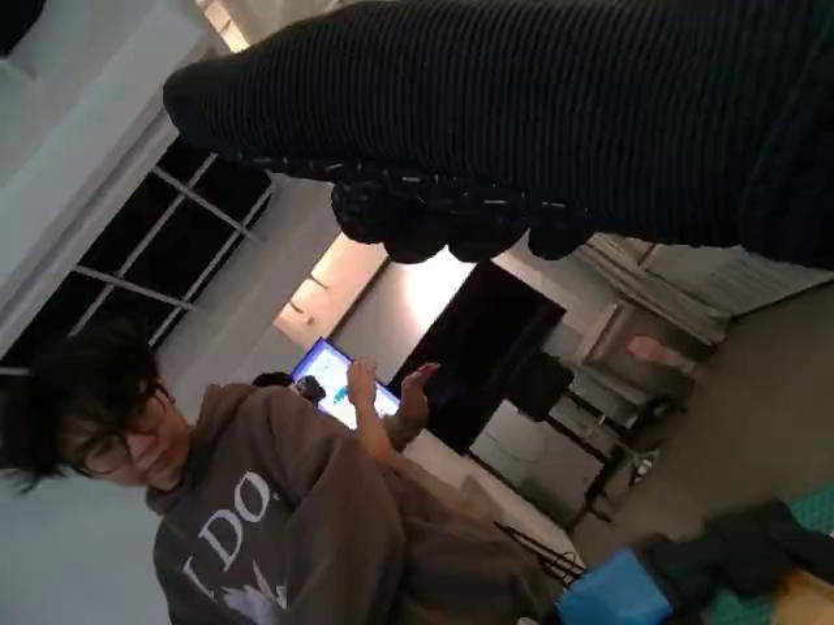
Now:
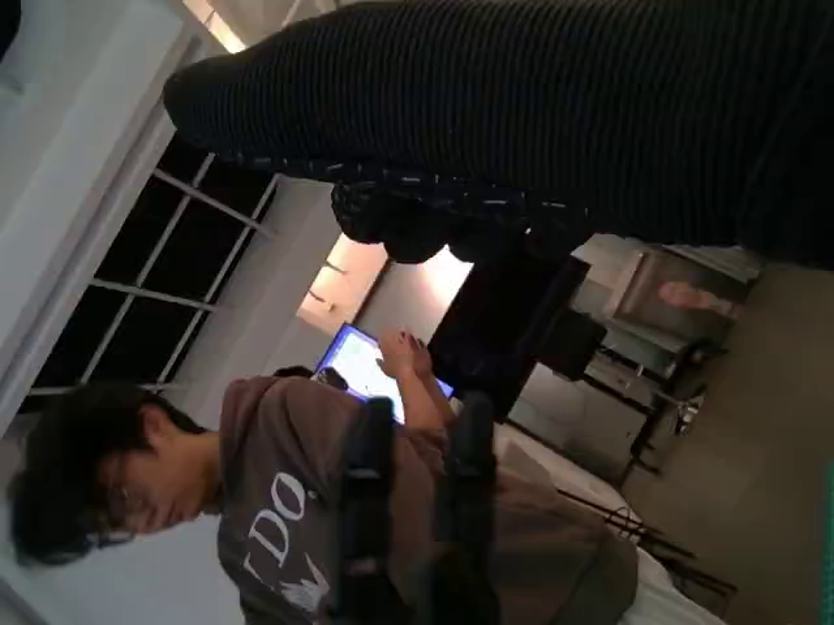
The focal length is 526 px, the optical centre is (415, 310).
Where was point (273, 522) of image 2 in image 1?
[229, 523]
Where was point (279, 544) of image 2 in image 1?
[229, 546]
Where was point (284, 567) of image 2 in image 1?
[229, 570]
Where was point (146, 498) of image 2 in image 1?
moved
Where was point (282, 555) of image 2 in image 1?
[229, 558]
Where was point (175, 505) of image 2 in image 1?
moved
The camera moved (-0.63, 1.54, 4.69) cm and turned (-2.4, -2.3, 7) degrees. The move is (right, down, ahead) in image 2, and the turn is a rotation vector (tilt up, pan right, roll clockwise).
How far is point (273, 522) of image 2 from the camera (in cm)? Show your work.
Same point in image 1: (229, 523)
Lens distortion: small
Without the rotation = (229, 523) rotated by (2.4, 2.3, -7) degrees = (280, 514)
Disparity in y = 514 - 522 = -8 px, too small to triangulate
Estimated depth ≈ 64.2 cm
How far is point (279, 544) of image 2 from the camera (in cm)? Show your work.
Same point in image 1: (229, 546)
Lens distortion: small
Without the rotation = (229, 546) rotated by (2.4, 2.3, -7) degrees = (283, 536)
Disparity in y = 536 - 544 = -8 px, too small to triangulate
Estimated depth ≈ 63.8 cm
